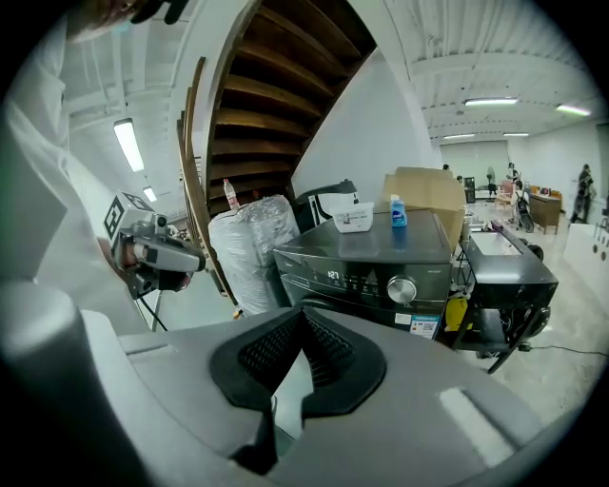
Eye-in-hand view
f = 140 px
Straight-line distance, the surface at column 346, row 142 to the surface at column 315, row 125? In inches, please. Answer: 18.8 in.
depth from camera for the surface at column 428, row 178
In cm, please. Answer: 77.7 cm.
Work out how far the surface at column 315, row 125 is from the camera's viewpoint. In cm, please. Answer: 152.7 cm.
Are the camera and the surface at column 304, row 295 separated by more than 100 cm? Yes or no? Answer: No.
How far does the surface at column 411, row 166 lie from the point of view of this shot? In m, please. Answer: 1.198 m.
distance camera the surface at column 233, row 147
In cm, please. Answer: 113.3 cm.
